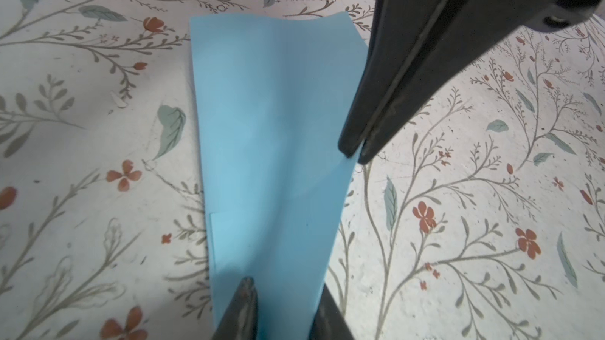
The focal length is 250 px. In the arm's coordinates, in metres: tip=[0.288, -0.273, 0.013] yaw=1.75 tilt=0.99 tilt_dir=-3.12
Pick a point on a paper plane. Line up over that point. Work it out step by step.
Paper plane: pixel (273, 140)
Where the gripper would land: (282, 292)
Error right in the picture ≈ -0.003 m
Error up in the picture ≈ 0.066 m
Picture right, in the arm's axes = (cos(yaw), sin(yaw)) = (cos(1.75), sin(1.75)) = (-0.178, 0.984)
Picture up, in the arm's axes = (-sin(yaw), cos(yaw)) = (-0.984, -0.178)
Move = error right × picture right + error up × picture up = -0.003 × (-0.178, 0.984) + 0.066 × (-0.984, -0.178) = (-0.064, -0.015) m
Goal = tip + move = (0.288, -0.273) + (-0.064, -0.015) = (0.224, -0.288) m
Length of the move = √((-0.064)² + (-0.015)²) = 0.066 m
Lined up before the move (within 0.02 m)? 0.066 ≥ 0.02, so no
